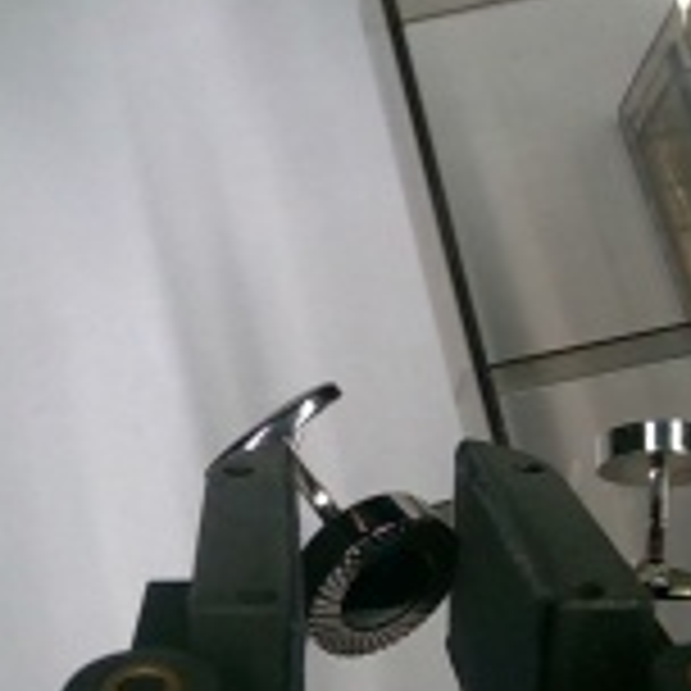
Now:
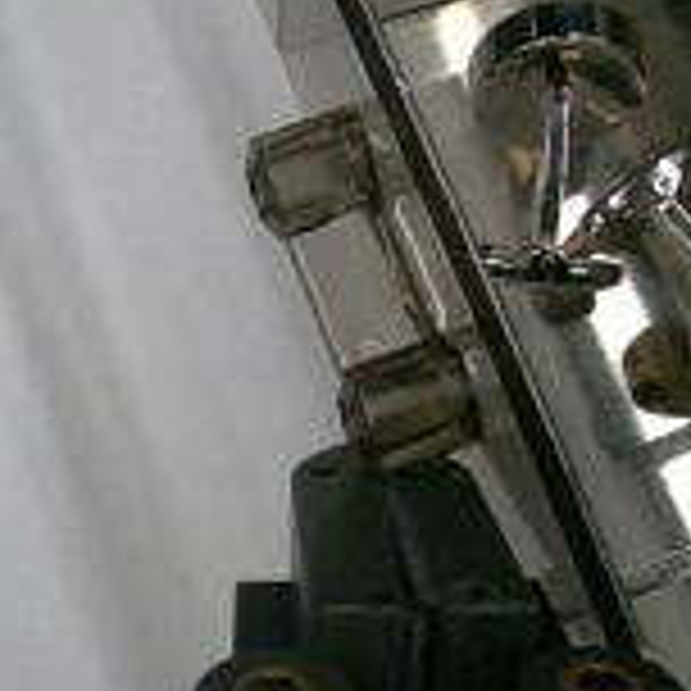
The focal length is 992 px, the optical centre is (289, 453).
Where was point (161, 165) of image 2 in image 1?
[437, 340]
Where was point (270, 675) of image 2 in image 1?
on the gripper
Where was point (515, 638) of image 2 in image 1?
on the gripper
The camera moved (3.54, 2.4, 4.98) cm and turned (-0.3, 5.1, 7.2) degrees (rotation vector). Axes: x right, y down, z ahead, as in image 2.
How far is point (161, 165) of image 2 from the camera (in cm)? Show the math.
Match in image 1: (437, 340)
Lens distortion: small
With the camera's turn undone = (437, 340) rotated by (0.3, -5.1, -7.2) degrees = (333, 324)
Shift in x = 333 - 161 = 172 px
Pixels from centre = 333 - 289 = 44 px
Depth = (focal length * move right - pixels from centre * move ahead) / shift = (992 * 3.54 - 44 * 4.98) / 172 = (3511.68 - 219.12) / 172 = 3292.56 / 172 = 19.1 cm
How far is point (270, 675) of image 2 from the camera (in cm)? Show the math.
Match in image 1: it moves with the camera, so can't triangulate
Estimated depth: about 7.4 cm
